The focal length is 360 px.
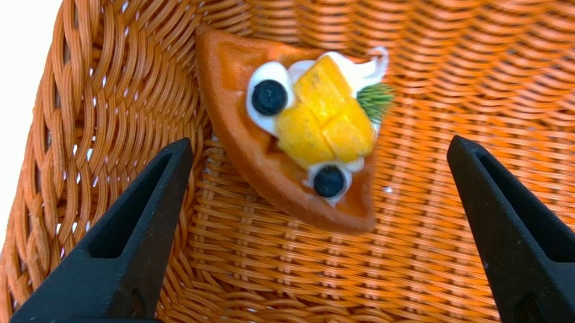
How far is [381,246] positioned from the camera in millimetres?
185

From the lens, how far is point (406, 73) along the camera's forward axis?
0.179m

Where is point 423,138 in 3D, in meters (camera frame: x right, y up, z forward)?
(0.073, 0.012, 0.191)

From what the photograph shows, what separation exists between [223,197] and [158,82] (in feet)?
0.214

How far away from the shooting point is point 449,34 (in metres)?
0.154

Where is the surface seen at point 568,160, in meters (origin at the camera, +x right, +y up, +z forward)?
(0.153, 0.001, 0.193)

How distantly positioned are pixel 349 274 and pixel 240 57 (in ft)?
0.387

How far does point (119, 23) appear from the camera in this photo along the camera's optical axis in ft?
0.396

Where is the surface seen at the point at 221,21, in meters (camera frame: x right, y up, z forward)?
(-0.029, 0.062, 0.158)

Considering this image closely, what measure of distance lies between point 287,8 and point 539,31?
0.104 m

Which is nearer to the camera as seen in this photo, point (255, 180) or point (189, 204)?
point (255, 180)

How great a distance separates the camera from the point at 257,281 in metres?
0.179

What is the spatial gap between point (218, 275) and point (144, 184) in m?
0.099

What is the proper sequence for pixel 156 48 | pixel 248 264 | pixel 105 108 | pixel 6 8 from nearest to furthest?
pixel 105 108, pixel 156 48, pixel 248 264, pixel 6 8

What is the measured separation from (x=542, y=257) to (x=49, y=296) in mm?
96

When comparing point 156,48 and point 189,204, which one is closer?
point 156,48

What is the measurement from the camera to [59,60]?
10.8cm

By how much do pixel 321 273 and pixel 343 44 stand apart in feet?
0.374

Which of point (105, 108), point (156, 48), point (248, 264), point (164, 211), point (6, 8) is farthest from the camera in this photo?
point (6, 8)

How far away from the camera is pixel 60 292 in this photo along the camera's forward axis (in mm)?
64

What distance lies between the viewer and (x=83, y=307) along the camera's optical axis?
6.2 centimetres

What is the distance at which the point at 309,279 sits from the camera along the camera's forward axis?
0.180m

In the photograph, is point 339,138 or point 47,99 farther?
point 339,138
